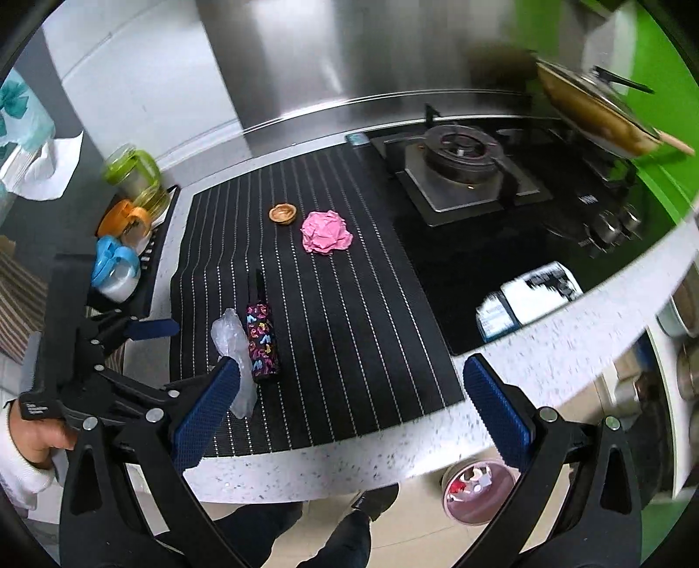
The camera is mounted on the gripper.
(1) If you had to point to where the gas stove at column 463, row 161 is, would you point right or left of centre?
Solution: right
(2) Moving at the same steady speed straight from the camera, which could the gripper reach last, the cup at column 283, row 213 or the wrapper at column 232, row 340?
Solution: the cup
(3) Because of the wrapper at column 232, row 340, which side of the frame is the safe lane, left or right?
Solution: right
